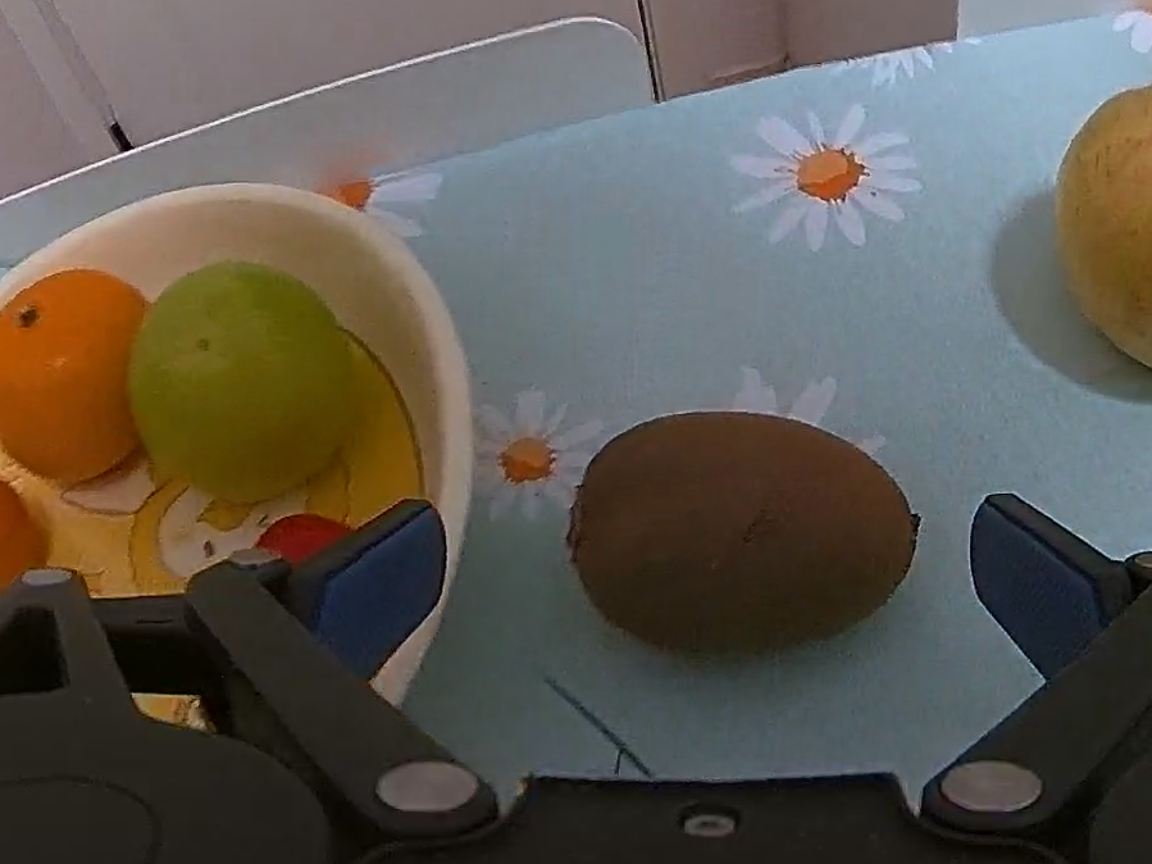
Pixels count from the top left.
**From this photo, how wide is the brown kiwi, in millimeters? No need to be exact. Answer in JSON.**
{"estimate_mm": 45}

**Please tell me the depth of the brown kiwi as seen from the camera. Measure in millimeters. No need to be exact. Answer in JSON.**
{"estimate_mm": 164}

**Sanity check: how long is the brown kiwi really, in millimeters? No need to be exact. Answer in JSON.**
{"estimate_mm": 65}

